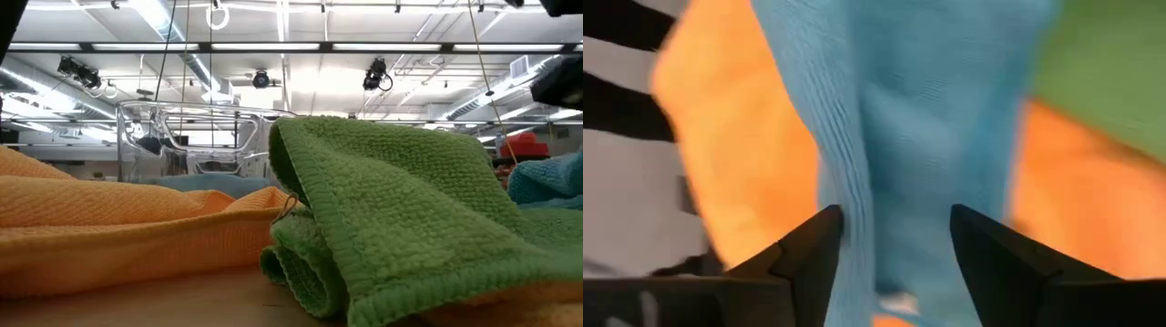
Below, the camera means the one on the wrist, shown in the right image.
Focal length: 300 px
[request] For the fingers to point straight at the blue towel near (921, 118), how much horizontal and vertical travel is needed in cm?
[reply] Right by 1.4 cm, up by 2.6 cm
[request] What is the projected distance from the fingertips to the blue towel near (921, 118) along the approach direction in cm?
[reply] Approx. 4.7 cm
